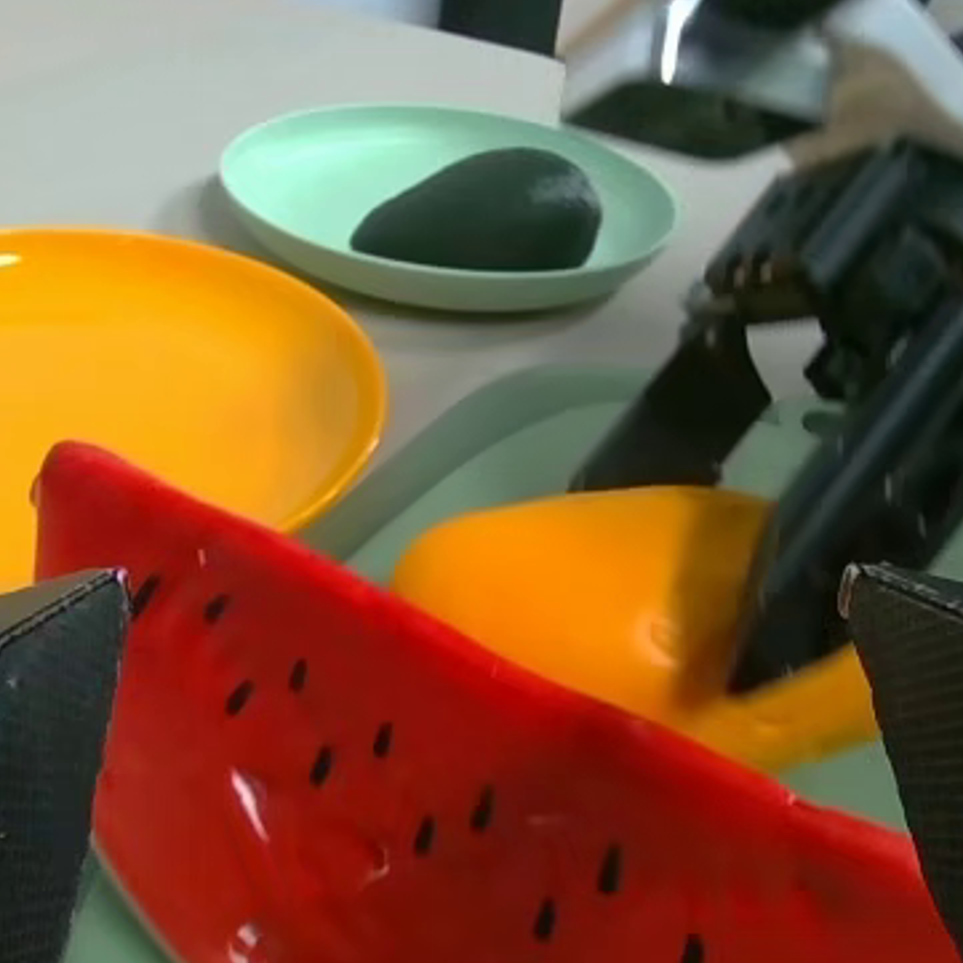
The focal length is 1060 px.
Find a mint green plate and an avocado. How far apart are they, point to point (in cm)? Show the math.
Mint green plate: at (302, 174), depth ≈ 46.0 cm
Avocado: at (505, 212), depth ≈ 38.1 cm
Difference in the image plane ≈ 8.9 cm
Depth difference = 46.0 - 38.1 = 7.9 cm
Straight-line distance = sqrt(difference in the image plane^2 + depth difference^2) = sqrt(8.9^2 + 7.9^2) = 11.9 cm
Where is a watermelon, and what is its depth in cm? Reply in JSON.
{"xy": [481, 894], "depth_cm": 13.0}
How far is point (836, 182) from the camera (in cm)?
19.3
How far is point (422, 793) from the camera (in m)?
0.132
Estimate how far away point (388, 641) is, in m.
0.130
